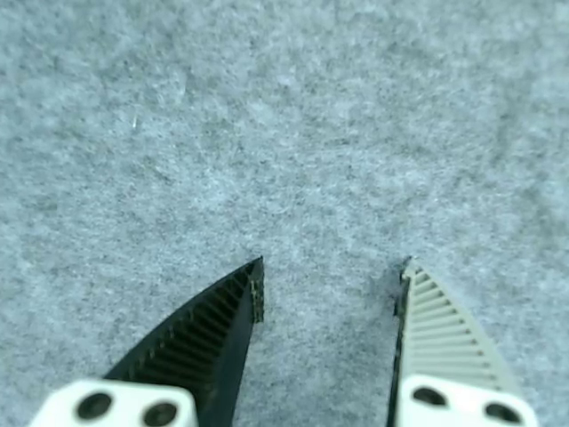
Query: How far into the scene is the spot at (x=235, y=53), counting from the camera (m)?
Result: 0.105 metres
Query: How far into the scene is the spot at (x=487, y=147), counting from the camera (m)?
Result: 0.112 metres
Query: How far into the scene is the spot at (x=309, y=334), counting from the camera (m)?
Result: 0.136 metres
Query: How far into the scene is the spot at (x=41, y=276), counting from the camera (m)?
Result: 0.131 metres
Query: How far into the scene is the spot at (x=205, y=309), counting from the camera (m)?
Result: 0.100 metres
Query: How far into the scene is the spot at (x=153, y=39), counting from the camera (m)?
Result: 0.104 metres
